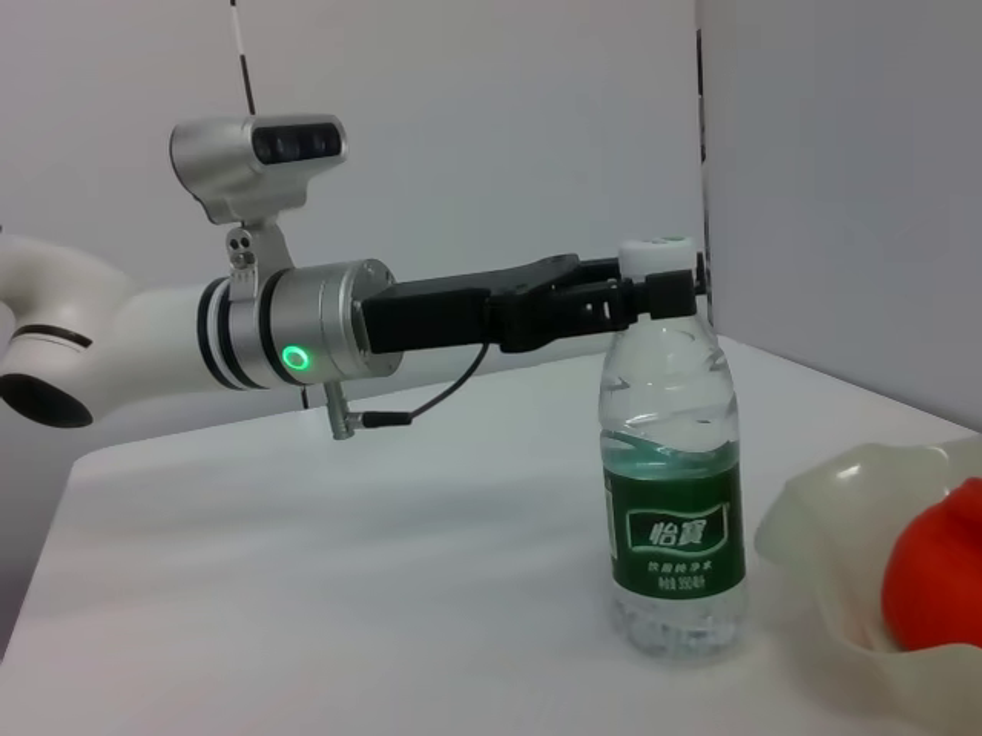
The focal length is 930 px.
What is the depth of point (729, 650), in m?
0.414
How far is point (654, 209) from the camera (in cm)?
91.2
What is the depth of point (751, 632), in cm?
42.5
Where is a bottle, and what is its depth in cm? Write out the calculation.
Location: (669, 440)
Opposite edges: (663, 319), (680, 659)
Size in the image = √((680 − 663)² + (659 − 319)²) = 340 px
Physical size ≈ 15.1 cm
Depth = focal length × physical size / size in the image = 930 × 15.1 / 340 = 41.3 cm
